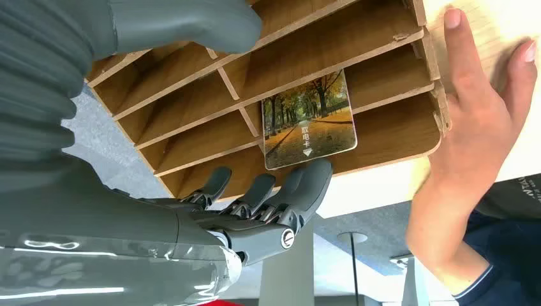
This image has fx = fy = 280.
**camera to the spot at <499, 206> distance pls**
about 51.0 centimeters

